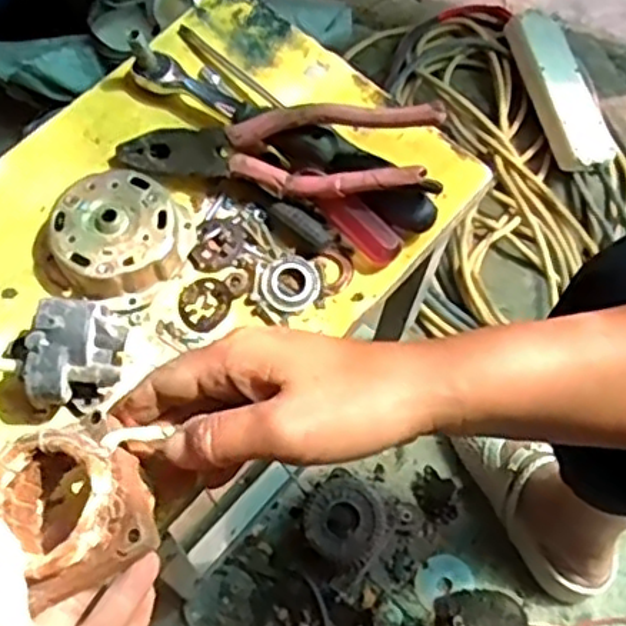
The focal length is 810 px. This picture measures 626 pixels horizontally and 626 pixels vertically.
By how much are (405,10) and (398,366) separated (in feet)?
3.221

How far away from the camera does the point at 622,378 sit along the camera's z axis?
0.339m

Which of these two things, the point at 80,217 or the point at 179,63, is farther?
the point at 179,63

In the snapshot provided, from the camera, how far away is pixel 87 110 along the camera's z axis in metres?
0.518

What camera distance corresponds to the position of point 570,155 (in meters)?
1.004

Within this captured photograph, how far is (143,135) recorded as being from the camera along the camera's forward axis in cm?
49.1

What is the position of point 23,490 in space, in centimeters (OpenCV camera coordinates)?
(-13.1, 8.0, 36.4)

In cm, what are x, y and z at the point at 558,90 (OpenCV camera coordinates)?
(30.5, -27.6, 101.0)

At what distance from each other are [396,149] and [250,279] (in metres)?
0.137

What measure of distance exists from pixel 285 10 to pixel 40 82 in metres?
0.306

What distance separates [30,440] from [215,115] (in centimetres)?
25.2

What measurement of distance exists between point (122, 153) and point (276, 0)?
589 mm

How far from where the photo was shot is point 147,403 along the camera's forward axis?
36.6 centimetres

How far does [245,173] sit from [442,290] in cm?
51.5

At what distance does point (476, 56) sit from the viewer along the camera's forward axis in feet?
3.578

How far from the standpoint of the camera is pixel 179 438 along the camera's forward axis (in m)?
0.344

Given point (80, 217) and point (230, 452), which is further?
point (80, 217)

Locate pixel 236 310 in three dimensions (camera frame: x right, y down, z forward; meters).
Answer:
(-0.044, -0.001, 0.468)

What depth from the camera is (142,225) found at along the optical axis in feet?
1.497

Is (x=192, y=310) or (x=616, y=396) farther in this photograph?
(x=192, y=310)

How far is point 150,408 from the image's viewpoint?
0.368 metres

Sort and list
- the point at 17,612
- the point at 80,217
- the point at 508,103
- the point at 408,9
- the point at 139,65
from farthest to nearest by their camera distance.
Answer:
the point at 408,9 > the point at 508,103 > the point at 139,65 > the point at 80,217 > the point at 17,612

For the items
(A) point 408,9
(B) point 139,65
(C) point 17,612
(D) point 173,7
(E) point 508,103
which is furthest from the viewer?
(A) point 408,9
